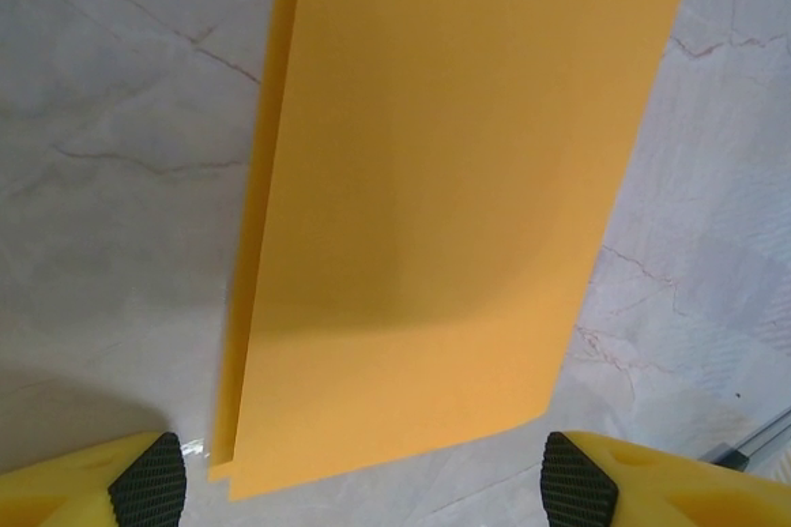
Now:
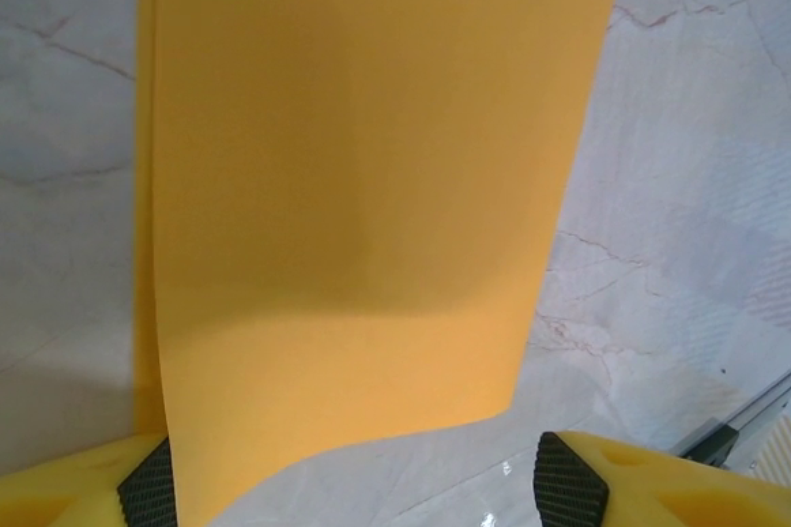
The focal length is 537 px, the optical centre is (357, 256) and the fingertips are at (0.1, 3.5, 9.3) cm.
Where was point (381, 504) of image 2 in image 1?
[418, 501]
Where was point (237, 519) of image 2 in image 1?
[292, 503]
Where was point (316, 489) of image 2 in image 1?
[363, 481]
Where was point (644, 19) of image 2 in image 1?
[693, 49]
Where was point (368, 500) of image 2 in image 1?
[407, 495]
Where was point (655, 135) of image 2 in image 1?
[694, 159]
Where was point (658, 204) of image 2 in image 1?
[691, 226]
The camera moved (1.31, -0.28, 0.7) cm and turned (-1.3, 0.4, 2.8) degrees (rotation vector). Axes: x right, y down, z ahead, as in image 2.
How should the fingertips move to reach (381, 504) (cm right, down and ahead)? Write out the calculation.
In image 1: (418, 501)
Lens distortion: small
With the camera's turn undone = (418, 501) rotated by (1.3, -0.4, -2.8) degrees = (425, 483)
Disparity in x = 425 - 381 = 44 px
Pixels from centre = 425 - 357 = 68 px
Depth = (focal length × move right - pixels from centre × move ahead) / disparity = (537 × 1.31 - 68 × 0.7) / 44 = (703.47 - 47.6) / 44 = 655.87 / 44 = 14.9 cm
Right of the camera = (x - centre x) × depth / focal length = (381 - 357) × 14.9 / 537 = 0.7 cm
Down from the camera = (y - centre y) × depth / focal length = (504 - 256) × 14.9 / 537 = 6.9 cm
Offset = (right, down, depth) - fingertips = (0.7, 6.9, 14.9) - (0.1, 3.5, 9.3) = (0.6, 3.4, 5.6) cm
Between the fingers? no
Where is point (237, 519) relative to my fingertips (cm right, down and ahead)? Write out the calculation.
In image 1: (292, 503)
Lens distortion: small
With the camera's turn undone = (292, 503) rotated by (1.3, -0.4, -2.8) degrees = (301, 492)
Disparity in x = 301 - 237 = 64 px
Pixels from centre = 301 - 357 = -56 px
Depth = (focal length × move right - pixels from centre × move ahead) / disparity = (537 × 1.31 - (-56) × 0.7) / 64 = (703.47 - (-39.2)) / 64 = 742.67 / 64 = 11.6 cm
Right of the camera = (x - centre x) × depth / focal length = (237 - 357) × 11.6 / 537 = -2.6 cm
Down from the camera = (y - centre y) × depth / focal length = (519 - 256) × 11.6 / 537 = 5.7 cm
Offset = (right, down, depth) - fingertips = (-2.6, 5.7, 11.6) - (0.1, 3.5, 9.3) = (-2.7, 2.2, 2.3) cm
Between the fingers? no
